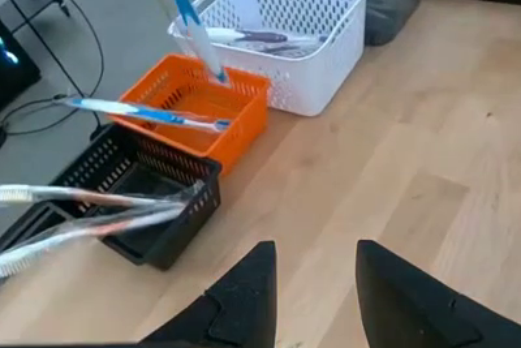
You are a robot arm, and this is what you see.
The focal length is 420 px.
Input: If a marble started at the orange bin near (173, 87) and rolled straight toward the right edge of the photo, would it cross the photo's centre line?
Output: Yes.
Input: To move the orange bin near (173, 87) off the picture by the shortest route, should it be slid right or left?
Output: Left.
